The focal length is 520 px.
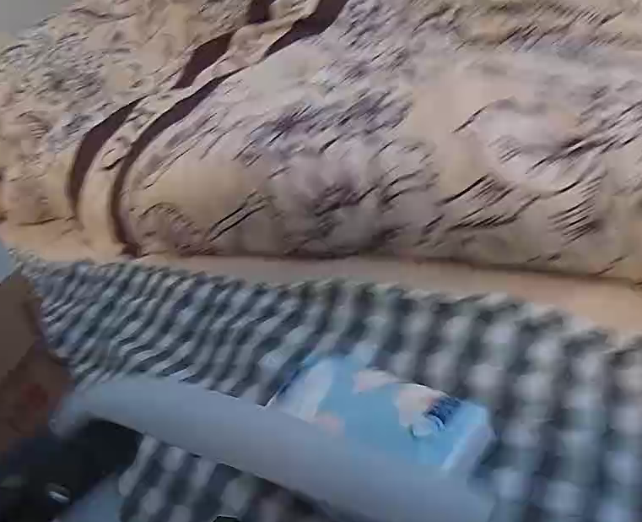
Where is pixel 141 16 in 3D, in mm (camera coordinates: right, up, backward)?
(-289, 383, -708)

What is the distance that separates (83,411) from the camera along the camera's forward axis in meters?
0.138

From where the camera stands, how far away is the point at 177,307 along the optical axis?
0.310 m

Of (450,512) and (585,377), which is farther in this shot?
(585,377)

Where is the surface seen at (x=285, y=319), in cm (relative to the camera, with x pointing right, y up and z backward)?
(-1.7, -2.8, -25.2)

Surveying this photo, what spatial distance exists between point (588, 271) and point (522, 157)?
2.32 inches

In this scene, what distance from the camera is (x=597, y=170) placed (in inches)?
7.73

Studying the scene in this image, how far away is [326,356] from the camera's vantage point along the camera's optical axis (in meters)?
0.219

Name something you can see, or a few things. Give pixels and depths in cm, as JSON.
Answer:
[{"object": "whitish basket", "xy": [305, 463], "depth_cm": 11.4}, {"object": "blue packet", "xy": [390, 421], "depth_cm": 15.0}]

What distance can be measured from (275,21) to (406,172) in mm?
425

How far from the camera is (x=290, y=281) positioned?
28.9cm

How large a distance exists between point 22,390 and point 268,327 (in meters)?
0.140

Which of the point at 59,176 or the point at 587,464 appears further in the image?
the point at 59,176

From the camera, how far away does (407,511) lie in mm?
112

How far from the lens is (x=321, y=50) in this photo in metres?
0.507

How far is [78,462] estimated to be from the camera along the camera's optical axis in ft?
0.419

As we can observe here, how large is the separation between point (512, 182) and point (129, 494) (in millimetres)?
211

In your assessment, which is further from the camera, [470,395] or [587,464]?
[470,395]
